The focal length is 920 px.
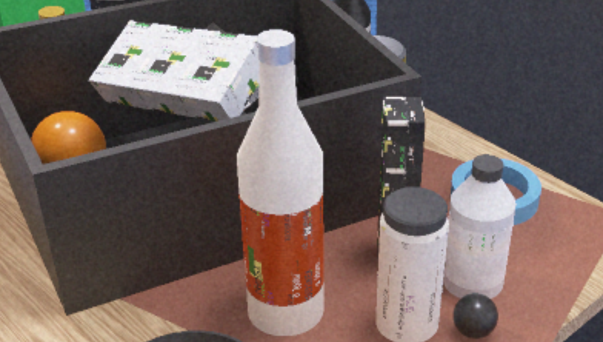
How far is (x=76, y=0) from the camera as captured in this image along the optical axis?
2270mm

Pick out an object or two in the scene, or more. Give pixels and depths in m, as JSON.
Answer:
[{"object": "jar", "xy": [411, 264], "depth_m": 0.816}, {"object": "box", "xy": [179, 71], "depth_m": 0.980}]

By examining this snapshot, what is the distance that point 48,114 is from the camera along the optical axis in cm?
113.3

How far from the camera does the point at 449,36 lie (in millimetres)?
1559

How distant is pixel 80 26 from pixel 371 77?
339 millimetres

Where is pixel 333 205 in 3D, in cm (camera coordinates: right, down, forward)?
(3.5, 3.8, 101.0)

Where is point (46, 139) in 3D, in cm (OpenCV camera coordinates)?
(-28.1, -3.4, 105.8)

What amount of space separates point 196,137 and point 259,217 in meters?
0.116

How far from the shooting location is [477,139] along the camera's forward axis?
1.181m

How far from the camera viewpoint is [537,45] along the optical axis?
1417mm

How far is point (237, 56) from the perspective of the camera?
3.153 feet

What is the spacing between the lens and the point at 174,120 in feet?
3.982

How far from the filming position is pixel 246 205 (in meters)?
0.823
